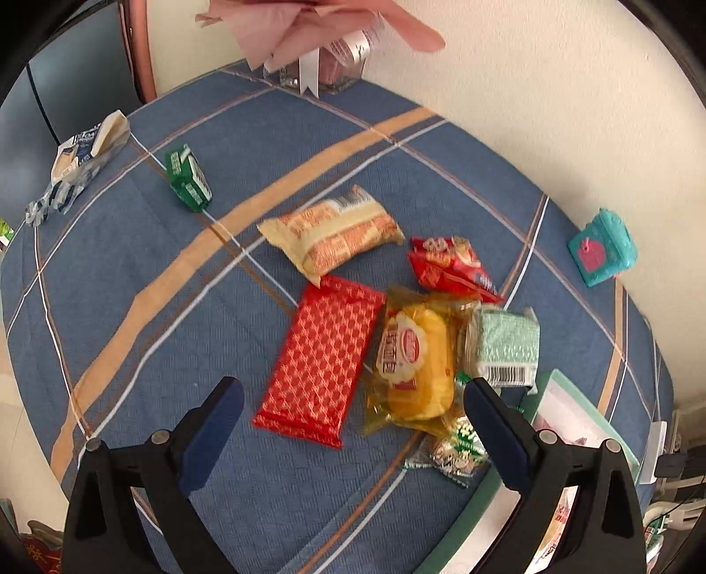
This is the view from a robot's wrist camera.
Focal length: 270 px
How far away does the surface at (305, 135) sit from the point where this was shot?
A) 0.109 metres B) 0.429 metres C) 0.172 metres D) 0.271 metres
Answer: D)
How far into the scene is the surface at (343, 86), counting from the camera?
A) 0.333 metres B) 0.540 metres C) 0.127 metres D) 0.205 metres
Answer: A)
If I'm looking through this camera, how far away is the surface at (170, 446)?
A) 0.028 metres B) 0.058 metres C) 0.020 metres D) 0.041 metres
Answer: B)
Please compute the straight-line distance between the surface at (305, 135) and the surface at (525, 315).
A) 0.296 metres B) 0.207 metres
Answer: A)
